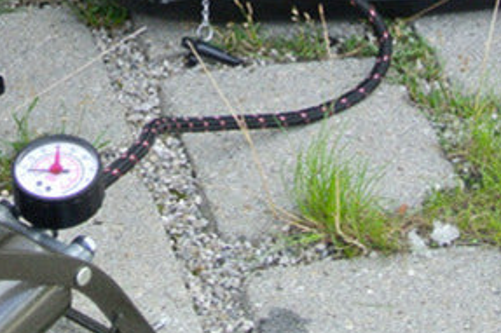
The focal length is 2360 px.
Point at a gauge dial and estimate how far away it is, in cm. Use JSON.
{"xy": [58, 182], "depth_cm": 124.1}
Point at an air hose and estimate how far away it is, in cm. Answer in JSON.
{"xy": [273, 117], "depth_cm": 146.0}
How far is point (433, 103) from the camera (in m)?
1.509
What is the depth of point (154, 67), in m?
1.545
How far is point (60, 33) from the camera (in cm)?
157.2
